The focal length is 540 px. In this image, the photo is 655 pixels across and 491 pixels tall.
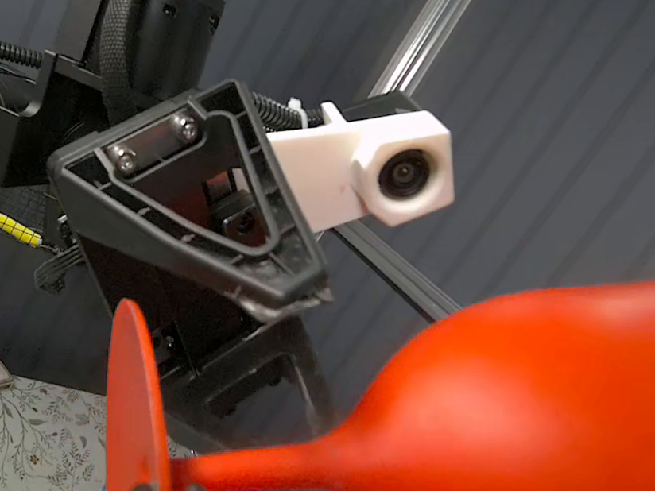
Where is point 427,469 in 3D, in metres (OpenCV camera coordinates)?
(0.020, 0.047, 0.134)

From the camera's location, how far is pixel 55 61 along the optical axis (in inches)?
9.08

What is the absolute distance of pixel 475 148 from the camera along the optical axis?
85.7cm

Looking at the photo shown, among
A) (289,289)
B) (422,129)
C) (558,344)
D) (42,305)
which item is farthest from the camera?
(42,305)

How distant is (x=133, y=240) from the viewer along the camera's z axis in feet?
0.438

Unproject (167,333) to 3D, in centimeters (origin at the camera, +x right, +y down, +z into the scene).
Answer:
(-6.3, 3.3, 20.2)

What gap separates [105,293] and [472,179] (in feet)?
2.410

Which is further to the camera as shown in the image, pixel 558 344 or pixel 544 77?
pixel 544 77

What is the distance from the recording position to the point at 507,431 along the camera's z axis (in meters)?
0.133

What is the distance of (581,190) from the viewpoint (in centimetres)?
74.3

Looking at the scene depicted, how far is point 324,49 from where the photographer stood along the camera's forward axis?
0.880 m

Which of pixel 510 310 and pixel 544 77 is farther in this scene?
pixel 544 77

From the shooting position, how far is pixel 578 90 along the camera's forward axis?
0.786m

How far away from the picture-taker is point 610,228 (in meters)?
0.713

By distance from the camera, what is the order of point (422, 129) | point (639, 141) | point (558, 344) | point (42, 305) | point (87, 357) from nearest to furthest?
point (558, 344), point (422, 129), point (639, 141), point (42, 305), point (87, 357)

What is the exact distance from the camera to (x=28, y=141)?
0.232 m

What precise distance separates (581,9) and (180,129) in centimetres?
79.8

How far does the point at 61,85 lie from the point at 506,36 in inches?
30.45

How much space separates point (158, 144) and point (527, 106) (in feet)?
2.467

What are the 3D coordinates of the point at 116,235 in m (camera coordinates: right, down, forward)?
(-0.057, -0.002, 0.135)

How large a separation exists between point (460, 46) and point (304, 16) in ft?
0.859

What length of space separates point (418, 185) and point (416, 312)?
2.070ft

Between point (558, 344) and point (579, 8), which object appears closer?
point (558, 344)
